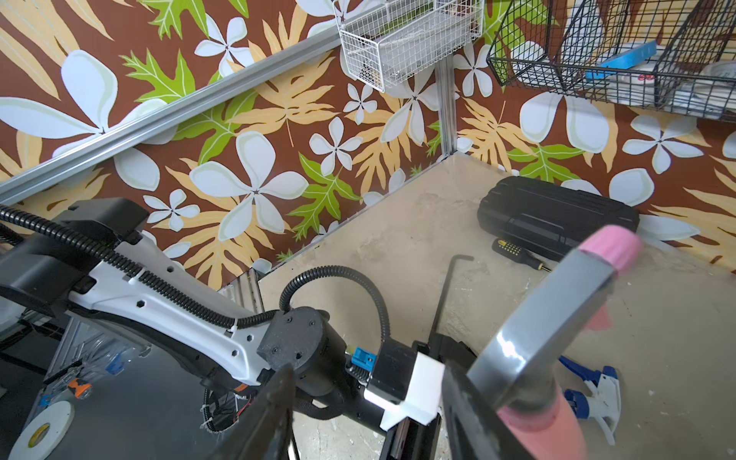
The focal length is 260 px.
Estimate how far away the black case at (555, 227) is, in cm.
51.6
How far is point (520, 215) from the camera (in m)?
0.51
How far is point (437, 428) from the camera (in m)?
0.23
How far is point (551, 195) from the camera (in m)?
0.53
